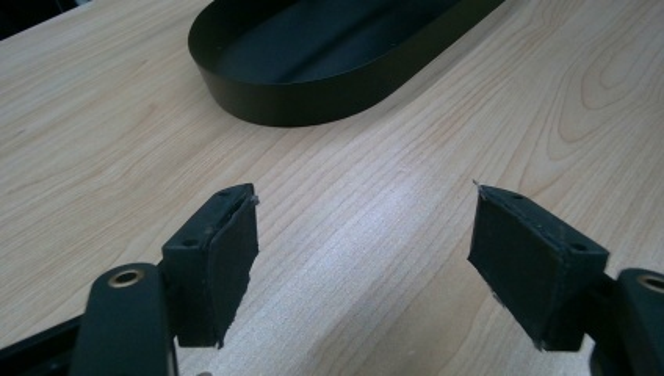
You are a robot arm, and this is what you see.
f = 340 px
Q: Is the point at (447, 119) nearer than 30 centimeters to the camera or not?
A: yep
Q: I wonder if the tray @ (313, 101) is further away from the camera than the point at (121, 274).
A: yep
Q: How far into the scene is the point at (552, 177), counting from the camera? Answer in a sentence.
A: From the lens, the point at (552, 177) is about 15.9 centimeters away.
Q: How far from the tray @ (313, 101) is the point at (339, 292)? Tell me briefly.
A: Straight-line distance, the point at (339, 292) to the tray @ (313, 101): 10.3 centimeters.
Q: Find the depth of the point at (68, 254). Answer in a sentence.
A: The camera depth at the point at (68, 254) is 16.8 centimeters.
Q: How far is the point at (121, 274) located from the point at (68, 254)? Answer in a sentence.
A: The estimated distance from the point at (68, 254) to the point at (121, 274) is 13.7 centimeters.
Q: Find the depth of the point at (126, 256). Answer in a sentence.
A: The z-distance from the camera to the point at (126, 256) is 16.3 centimeters.
